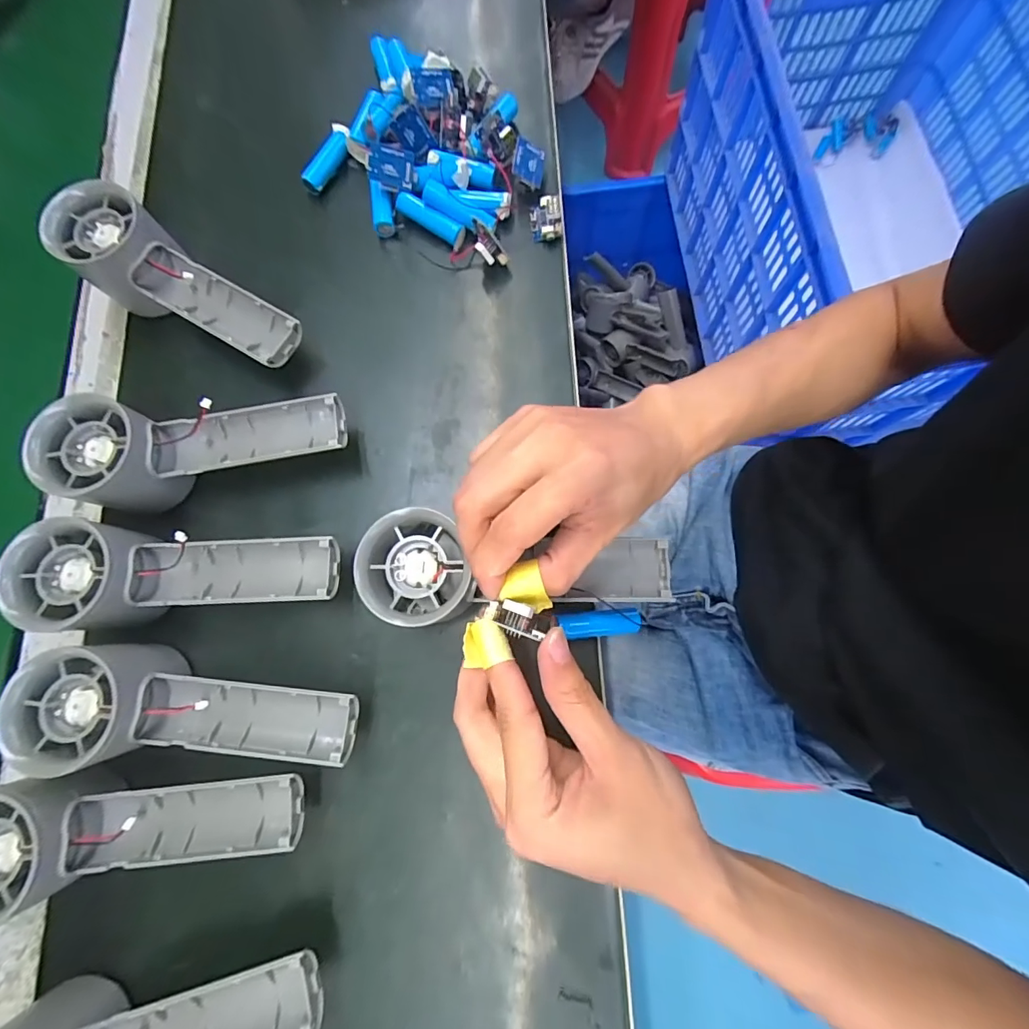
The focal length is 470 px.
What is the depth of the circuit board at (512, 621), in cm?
21.5
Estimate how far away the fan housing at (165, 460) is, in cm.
27.7
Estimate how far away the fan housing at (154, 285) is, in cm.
29.6
